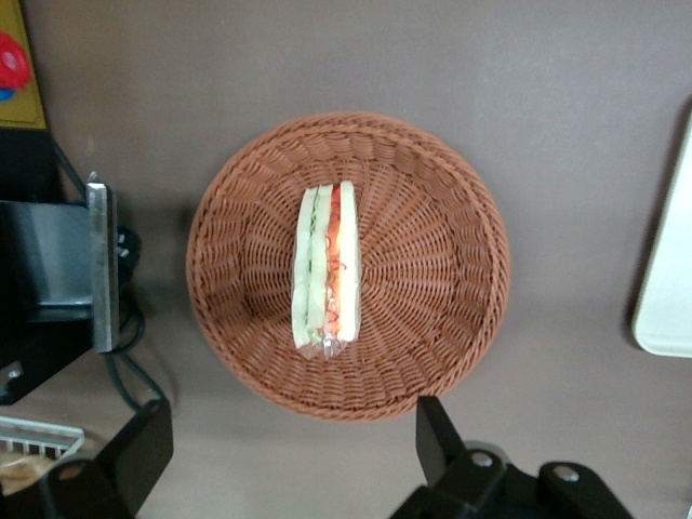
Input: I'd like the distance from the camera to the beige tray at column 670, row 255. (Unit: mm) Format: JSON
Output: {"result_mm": 409}
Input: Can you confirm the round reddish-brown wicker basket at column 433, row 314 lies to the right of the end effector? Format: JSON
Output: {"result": true}
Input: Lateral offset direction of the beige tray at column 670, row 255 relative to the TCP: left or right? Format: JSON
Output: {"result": "right"}
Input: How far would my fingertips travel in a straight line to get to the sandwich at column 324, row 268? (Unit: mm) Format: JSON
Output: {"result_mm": 178}
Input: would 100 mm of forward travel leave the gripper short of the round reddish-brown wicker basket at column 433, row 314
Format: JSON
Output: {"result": true}
